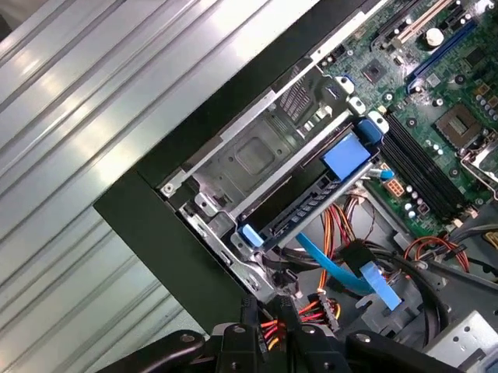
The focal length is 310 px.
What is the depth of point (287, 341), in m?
0.112
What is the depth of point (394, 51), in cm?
34.6
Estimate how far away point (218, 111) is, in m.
0.190
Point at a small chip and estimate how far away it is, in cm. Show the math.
Location: (374, 71)
Edge pixels: (366, 78), (381, 65)
Apparent size = √((381 - 366)² + (78 - 65)²) = 20 px
Real size ≈ 2.3 cm
Depth = focal length · real size / apparent size = 310 · 2.3 / 20 = 35.6 cm
